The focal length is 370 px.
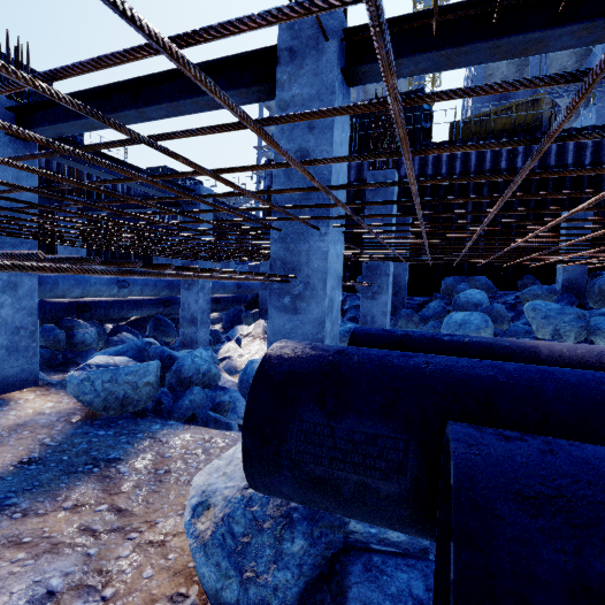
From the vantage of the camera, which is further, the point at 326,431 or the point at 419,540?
the point at 419,540

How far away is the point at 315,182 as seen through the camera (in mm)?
1867

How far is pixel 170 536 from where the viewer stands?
94.4 inches

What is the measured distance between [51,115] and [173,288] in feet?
23.6

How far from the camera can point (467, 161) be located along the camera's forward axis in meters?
14.5

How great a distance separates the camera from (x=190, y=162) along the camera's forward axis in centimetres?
163

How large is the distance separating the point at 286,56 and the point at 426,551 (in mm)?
4176

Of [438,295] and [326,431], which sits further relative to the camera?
[438,295]

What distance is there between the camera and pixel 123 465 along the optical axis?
3.42m

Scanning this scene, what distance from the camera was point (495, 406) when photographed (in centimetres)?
120

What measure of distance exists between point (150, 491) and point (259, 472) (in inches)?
86.2

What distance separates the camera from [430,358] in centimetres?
145

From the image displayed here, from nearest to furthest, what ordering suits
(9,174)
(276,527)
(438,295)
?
(276,527) < (9,174) < (438,295)

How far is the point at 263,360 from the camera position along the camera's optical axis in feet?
4.98

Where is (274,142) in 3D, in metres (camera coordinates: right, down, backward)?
(-0.11, -0.59, -1.37)

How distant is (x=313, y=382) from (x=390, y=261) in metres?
7.20

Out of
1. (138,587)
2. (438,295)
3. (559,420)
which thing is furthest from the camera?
(438,295)

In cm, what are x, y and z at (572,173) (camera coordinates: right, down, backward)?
(123, -59, -179)

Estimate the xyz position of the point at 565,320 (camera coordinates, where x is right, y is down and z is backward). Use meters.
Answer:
(6.07, 0.42, -8.94)

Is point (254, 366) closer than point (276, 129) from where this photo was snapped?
No

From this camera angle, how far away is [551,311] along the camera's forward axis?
9.09 metres

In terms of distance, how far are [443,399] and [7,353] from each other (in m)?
6.46

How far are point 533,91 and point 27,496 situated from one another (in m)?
34.9
